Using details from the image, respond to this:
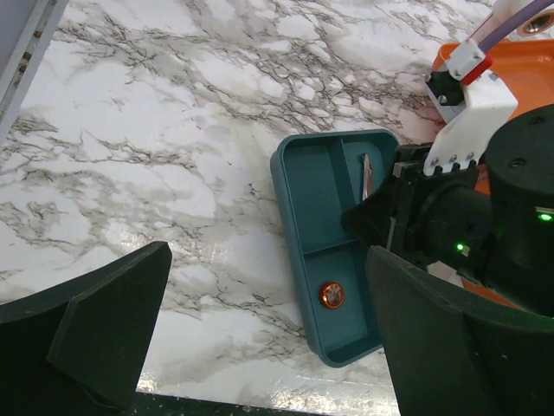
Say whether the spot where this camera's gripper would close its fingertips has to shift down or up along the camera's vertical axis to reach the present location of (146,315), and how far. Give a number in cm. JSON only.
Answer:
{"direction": "down", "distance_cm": 2.0}

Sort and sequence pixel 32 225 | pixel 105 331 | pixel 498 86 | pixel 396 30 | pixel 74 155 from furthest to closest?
1. pixel 396 30
2. pixel 74 155
3. pixel 32 225
4. pixel 498 86
5. pixel 105 331

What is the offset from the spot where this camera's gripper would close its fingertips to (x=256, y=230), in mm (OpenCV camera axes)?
(-18, 2, 218)

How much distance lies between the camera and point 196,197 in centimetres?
36.2

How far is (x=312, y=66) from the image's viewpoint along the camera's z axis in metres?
0.440

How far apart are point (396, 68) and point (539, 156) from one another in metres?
0.382

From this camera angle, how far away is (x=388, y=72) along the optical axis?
1.534 ft

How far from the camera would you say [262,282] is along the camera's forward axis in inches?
13.98

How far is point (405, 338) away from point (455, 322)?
0.032 m

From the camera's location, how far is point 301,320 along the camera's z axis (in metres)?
0.354

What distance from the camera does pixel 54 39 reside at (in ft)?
1.209

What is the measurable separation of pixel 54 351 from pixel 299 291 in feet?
0.841

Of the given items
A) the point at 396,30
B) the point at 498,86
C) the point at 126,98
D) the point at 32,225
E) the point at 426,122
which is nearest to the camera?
the point at 498,86

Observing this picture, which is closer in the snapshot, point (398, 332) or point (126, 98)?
point (398, 332)

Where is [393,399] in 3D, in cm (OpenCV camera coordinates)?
(12.1, 19.9, 35.6)

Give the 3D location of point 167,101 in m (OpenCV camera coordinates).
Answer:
(-0.126, -0.124, 0.381)

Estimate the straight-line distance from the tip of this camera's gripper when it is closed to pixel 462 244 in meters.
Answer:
0.139

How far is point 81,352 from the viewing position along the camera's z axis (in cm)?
8.5

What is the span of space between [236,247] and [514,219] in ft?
0.850

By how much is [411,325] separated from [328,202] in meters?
0.270

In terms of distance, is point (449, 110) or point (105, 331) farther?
point (449, 110)

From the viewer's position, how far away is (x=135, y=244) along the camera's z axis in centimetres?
33.5

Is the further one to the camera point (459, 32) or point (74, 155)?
point (459, 32)

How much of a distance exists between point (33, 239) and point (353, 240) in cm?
31.7

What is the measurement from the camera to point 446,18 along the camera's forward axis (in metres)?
0.524

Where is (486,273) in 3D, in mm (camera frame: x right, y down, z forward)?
(125, 37, 202)

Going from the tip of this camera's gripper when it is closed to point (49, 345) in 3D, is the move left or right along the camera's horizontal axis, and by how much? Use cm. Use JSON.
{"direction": "left", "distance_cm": 4.4}
